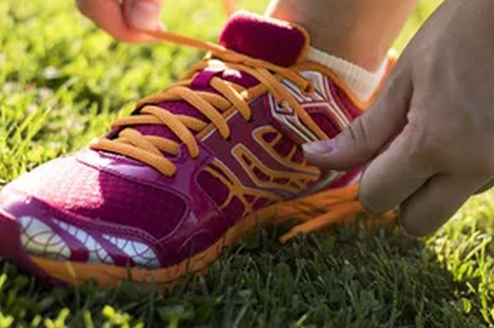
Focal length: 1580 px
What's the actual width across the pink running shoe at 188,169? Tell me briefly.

Edge to edge, the pink running shoe at 188,169 spans 3.5 inches.

